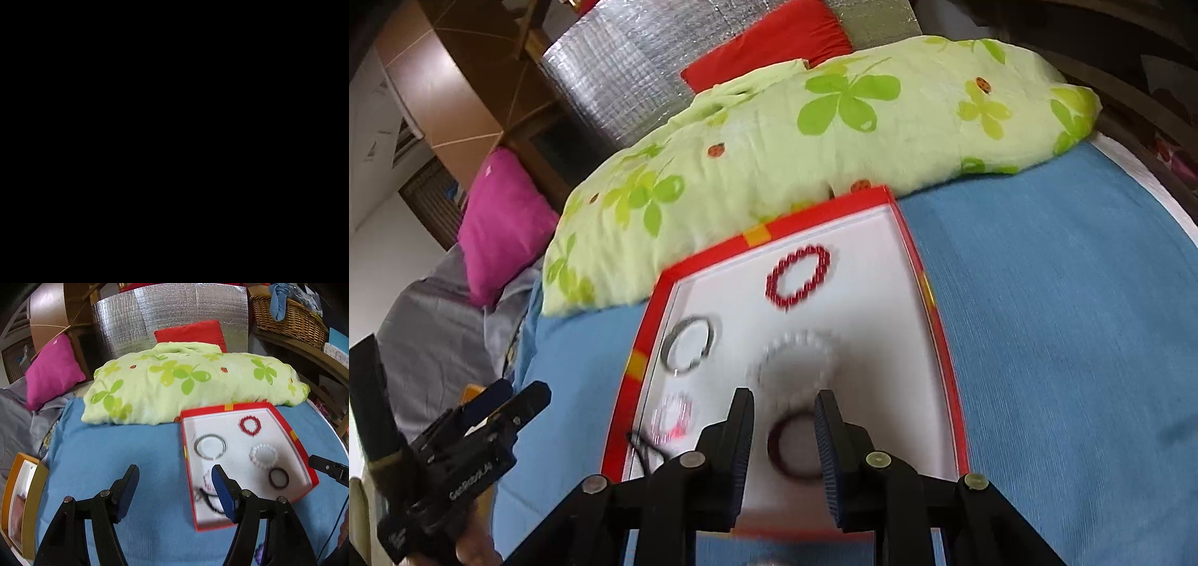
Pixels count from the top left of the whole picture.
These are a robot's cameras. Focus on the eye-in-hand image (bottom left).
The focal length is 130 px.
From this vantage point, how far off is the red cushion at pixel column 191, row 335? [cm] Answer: Close to 62.5 centimetres.
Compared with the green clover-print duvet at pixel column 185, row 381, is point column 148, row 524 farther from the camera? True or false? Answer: False
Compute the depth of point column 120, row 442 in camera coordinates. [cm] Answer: I'd estimate 32.2 centimetres.
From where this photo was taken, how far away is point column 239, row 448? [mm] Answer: Close to 253 millimetres.
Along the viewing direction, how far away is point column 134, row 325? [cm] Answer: Point column 134, row 325 sits about 61.4 centimetres away.
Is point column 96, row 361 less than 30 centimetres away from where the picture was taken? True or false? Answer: False
